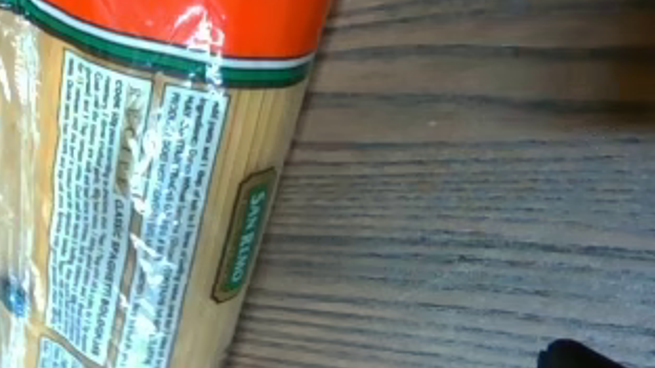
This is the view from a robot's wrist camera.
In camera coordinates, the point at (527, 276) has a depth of 14.6 centimeters.
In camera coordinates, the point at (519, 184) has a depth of 13.8 centimeters.
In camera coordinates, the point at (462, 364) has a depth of 15.9 centimeters.
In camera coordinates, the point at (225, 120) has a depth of 11.8 centimeters.
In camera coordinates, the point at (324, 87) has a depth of 14.3 centimeters.
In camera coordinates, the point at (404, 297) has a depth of 15.7 centimeters.
